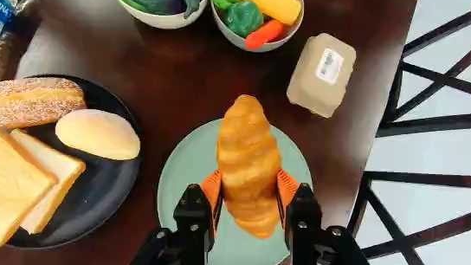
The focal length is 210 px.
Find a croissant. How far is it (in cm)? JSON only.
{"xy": [248, 155], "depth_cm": 16.7}
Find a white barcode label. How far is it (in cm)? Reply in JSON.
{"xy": [329, 67], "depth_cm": 35.9}
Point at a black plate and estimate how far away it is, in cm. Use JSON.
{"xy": [98, 192], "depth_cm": 31.8}
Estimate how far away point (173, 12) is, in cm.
32.4
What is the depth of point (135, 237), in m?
0.32
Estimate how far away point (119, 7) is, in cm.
37.7
